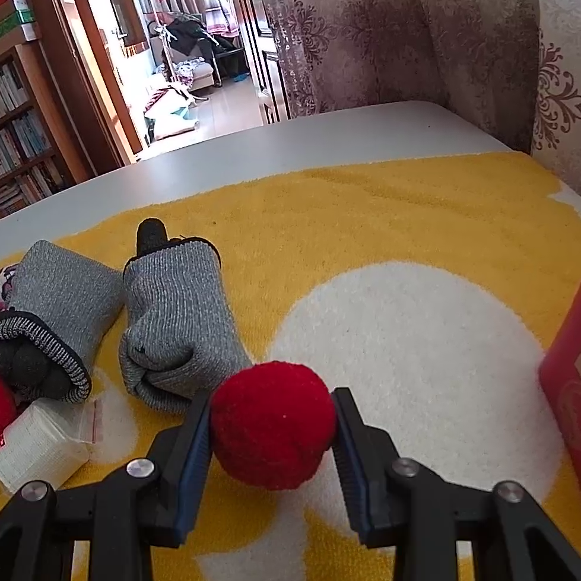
Width of the red pompom at [273, 421] please. Measure in mm. Number only.
Answer: 37
How much distance separates the camera from the red pompom at [273, 421]? Measure in mm. Number only.
Answer: 98
